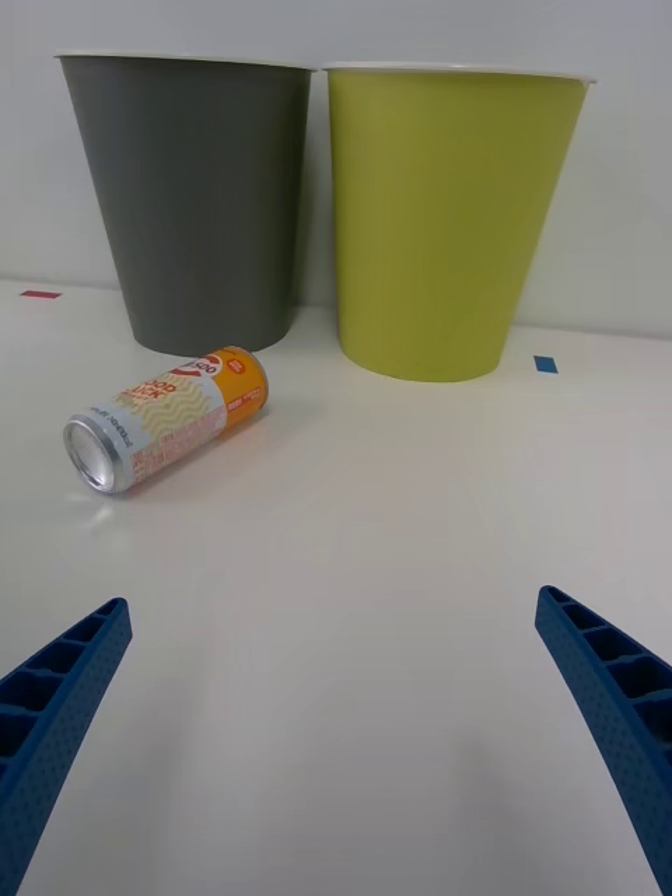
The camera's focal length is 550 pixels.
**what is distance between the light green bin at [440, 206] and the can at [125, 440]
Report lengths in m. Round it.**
~0.28m.

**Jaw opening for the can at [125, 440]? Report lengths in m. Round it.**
~0.05m.

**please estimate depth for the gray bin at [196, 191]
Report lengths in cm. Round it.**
~43cm.

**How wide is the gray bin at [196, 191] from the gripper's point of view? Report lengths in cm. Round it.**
~17cm.

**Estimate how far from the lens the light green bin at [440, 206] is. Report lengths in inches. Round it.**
~16in.

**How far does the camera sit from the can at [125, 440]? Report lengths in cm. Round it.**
~31cm.

